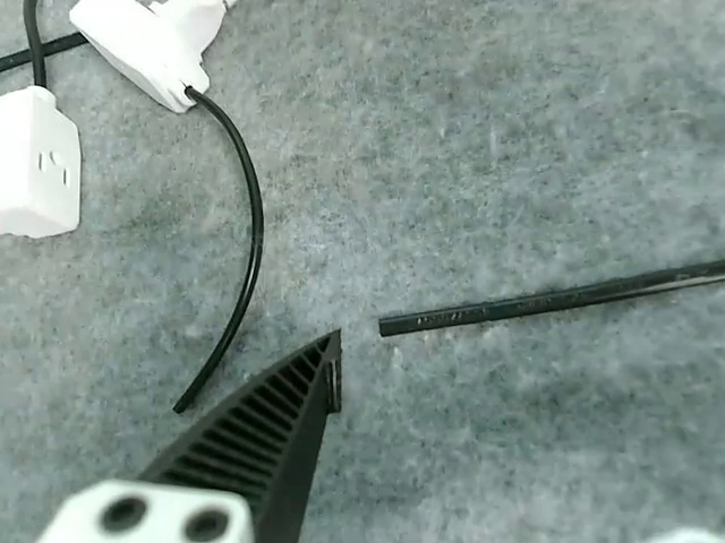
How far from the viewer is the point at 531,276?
14.2 centimetres

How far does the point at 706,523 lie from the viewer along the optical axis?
11.7 centimetres

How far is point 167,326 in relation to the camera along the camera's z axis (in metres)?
0.171

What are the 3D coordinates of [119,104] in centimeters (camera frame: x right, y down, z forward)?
(-9.7, -6.7, 20.5)

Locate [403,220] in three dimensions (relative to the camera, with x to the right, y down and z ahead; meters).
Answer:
(0.013, -0.016, 0.158)

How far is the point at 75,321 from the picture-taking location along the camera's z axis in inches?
7.14

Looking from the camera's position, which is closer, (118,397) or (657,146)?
(657,146)

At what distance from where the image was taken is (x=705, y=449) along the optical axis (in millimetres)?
121

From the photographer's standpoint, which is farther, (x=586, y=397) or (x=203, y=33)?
(x=203, y=33)

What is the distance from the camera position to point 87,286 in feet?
0.604

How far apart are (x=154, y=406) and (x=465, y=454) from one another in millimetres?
98

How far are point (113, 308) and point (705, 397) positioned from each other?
179mm

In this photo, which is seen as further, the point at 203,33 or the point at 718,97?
the point at 203,33

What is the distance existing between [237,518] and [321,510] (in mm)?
73

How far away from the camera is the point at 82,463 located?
16.6 cm

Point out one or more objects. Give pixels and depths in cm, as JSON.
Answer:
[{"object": "white outlet socket", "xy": [34, 158], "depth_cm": 17.7}, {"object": "black lead", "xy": [257, 226], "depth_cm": 16.6}]

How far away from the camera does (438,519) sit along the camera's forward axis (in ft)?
0.433
